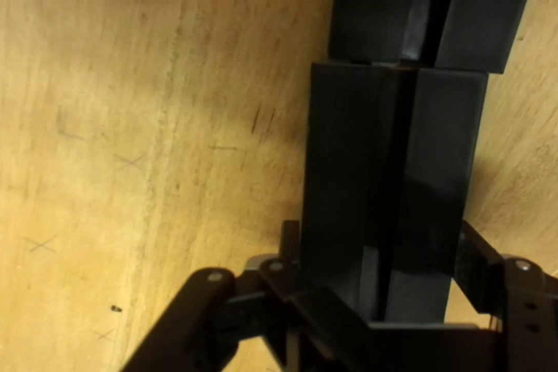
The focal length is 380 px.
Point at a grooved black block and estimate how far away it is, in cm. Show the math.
Location: (481, 26)
Edges: (444, 24), (513, 41)
Apparent span = sqrt((513 - 444)**2 + (41 - 24)**2) = 71 px
Physical span ~ 2.4 cm
Distance from the camera = focal length * physical span / apparent span = 380 * 2.4 / 71 = 12.8 cm
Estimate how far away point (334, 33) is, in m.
0.128
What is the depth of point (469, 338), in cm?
9.3
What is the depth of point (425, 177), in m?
0.140
